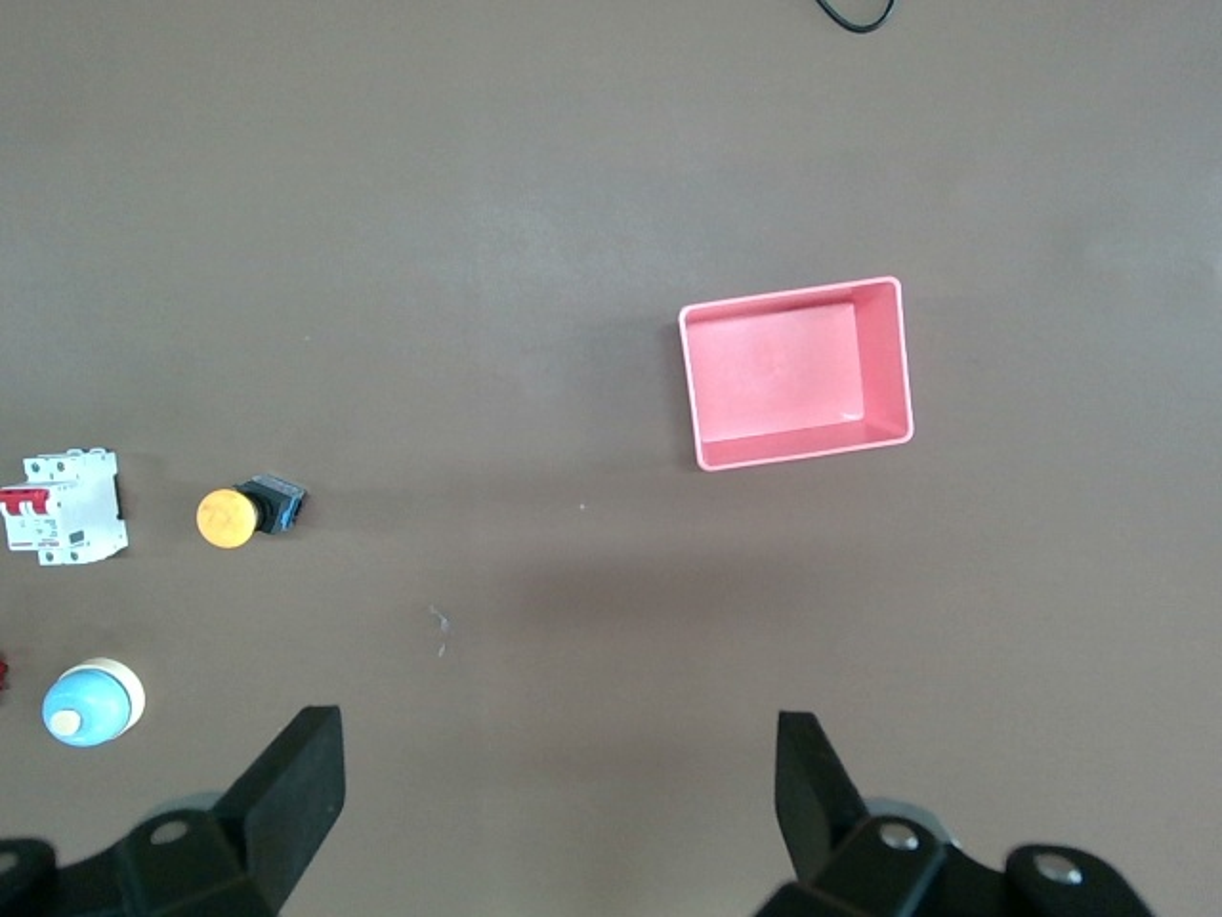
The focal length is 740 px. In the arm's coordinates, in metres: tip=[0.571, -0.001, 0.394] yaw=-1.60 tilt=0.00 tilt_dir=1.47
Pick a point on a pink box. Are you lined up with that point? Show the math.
Pink box: pixel (802, 451)
Spot straight below the gripper: (598, 479)
Offset right in the picture ≈ 0.139 m
Offset up in the picture ≈ 0.025 m
Picture right, in the arm's axes = (cos(yaw), sin(yaw)) = (cos(-1.60), sin(-1.60)) = (-0.029, -1.000)
Picture up, in the arm's axes = (-sin(yaw), cos(yaw)) = (1.000, -0.029)
Move = offset right × picture right + offset up × picture up = 0.139 × (-0.029, -1.000) + 0.025 × (1.000, -0.029) = (0.021, -0.140) m
New position = tip + move = (0.571, -0.001) + (0.021, -0.140) = (0.592, -0.141) m
Length of the move = √(0.021² + (-0.140)²) = 0.142 m
Lined up (within 0.02 m)? 0.142 ≥ 0.02, so no
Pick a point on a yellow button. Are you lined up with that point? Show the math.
Yellow button: pixel (228, 514)
Spot straight below the gripper: (598, 479)
Offset right in the picture ≈ -0.242 m
Offset up in the picture ≈ -0.010 m
Picture right, in the arm's axes = (cos(yaw), sin(yaw)) = (cos(-1.60), sin(-1.60)) = (-0.029, -1.000)
Picture up, in the arm's axes = (-sin(yaw), cos(yaw)) = (1.000, -0.029)
Move = offset right × picture right + offset up × picture up = -0.242 × (-0.029, -1.000) + (-0.010) × (1.000, -0.029) = (-0.003, 0.242) m
New position = tip + move = (0.571, -0.001) + (-0.003, 0.242) = (0.568, 0.241) m
Length of the move = √((-0.003)² + 0.242²) = 0.242 m
Lined up (within 0.02 m)? 0.242 ≥ 0.02, so no
